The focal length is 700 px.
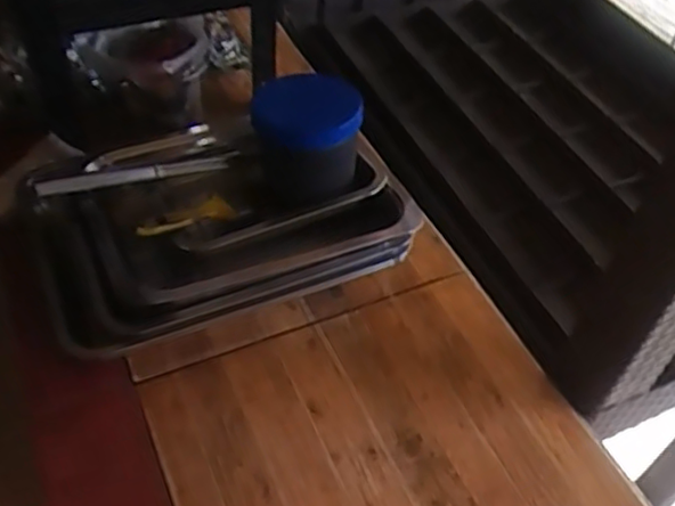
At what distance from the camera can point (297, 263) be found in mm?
713

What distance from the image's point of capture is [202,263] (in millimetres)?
786

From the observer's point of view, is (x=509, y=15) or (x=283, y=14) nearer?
(x=283, y=14)

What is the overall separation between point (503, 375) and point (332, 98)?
34.1 cm

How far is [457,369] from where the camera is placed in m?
0.746

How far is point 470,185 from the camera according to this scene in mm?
1048

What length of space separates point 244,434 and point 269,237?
22.0 cm

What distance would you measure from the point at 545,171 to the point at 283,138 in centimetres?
51.4

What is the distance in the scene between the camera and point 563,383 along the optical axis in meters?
0.711

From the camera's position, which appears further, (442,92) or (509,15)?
(509,15)

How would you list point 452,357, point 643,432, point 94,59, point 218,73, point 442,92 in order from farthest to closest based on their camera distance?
1. point 643,432
2. point 442,92
3. point 218,73
4. point 94,59
5. point 452,357

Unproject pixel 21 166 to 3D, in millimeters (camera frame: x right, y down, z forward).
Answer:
(-378, -103, 842)

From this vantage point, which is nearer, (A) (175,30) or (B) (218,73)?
(A) (175,30)

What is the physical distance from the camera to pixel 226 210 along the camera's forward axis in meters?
0.768

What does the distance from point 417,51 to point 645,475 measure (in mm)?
929

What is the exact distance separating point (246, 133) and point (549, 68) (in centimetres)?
61.1

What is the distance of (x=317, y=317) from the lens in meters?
0.781

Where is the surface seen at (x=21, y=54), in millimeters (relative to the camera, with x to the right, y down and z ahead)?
(-453, -285, 1009)

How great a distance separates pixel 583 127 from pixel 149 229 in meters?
0.759

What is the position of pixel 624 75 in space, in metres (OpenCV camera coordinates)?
(0.476, -0.294, 1.169)

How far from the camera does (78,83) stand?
1022 mm

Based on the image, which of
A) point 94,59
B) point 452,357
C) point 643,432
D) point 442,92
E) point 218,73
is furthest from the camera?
point 643,432

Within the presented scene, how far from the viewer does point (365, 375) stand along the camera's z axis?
75.3cm
